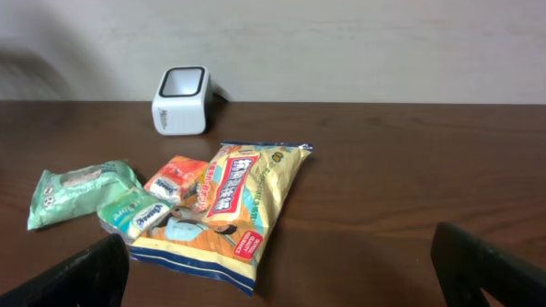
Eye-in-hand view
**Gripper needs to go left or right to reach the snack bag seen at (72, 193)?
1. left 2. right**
1. left

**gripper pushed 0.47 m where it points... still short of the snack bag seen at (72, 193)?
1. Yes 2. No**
2. No

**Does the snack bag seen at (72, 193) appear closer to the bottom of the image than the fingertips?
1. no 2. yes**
1. no

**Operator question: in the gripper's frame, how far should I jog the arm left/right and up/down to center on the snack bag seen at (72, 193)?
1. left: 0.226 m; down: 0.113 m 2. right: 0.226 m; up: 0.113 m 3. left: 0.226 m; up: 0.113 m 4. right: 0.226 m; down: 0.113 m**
1. left: 0.226 m; down: 0.113 m

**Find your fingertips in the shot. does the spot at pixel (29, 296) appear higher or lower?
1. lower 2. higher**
1. lower

